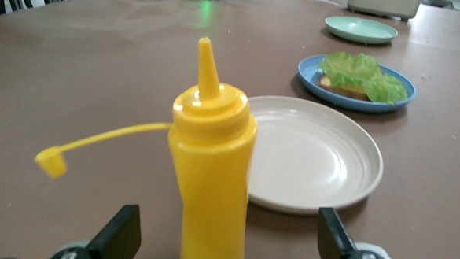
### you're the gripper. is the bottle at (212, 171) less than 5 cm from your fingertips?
Yes

